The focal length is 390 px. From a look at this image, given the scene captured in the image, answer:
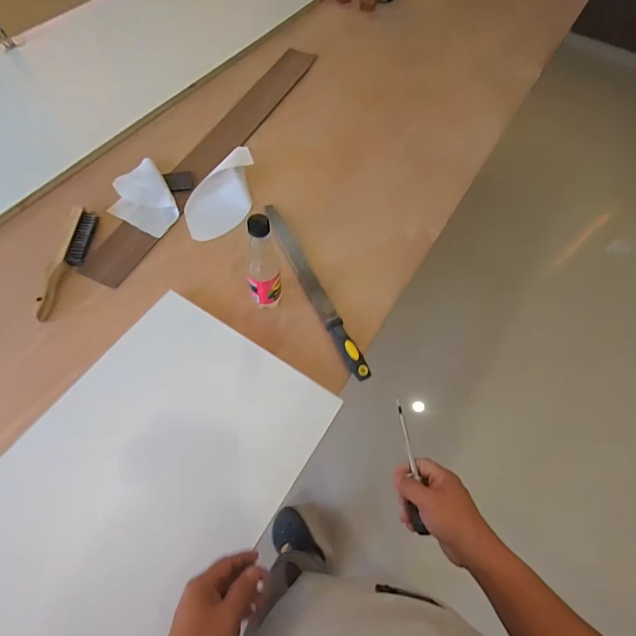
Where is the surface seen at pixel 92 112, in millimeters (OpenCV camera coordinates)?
(-673, -613, 1157)

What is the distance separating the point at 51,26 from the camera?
1.033 metres

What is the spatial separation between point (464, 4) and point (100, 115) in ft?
3.948

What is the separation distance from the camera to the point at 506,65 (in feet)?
3.689

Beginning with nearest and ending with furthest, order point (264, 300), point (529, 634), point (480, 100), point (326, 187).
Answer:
point (529, 634) → point (264, 300) → point (326, 187) → point (480, 100)

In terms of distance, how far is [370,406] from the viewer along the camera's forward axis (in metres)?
1.193

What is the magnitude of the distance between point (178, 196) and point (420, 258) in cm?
50.6

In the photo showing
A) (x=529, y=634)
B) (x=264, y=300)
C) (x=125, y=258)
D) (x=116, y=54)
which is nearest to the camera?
(x=529, y=634)

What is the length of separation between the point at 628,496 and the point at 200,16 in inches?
91.66

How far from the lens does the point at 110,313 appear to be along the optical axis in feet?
2.200

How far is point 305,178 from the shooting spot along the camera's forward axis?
857 millimetres

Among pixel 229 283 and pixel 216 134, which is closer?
pixel 229 283

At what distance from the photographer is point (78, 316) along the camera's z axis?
2.146 ft

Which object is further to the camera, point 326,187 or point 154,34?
point 154,34

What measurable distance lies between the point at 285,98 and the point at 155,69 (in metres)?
0.459

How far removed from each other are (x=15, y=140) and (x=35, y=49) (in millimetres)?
242

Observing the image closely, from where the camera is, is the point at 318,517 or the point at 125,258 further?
the point at 318,517

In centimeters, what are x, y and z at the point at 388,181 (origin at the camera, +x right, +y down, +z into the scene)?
(14.9, -29.0, 82.2)

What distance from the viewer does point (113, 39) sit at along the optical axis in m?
1.099

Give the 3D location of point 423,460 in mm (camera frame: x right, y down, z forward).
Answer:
(137, 185, 500)

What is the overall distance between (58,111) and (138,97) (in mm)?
225

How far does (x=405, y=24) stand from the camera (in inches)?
47.36

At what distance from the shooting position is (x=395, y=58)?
1135 millimetres
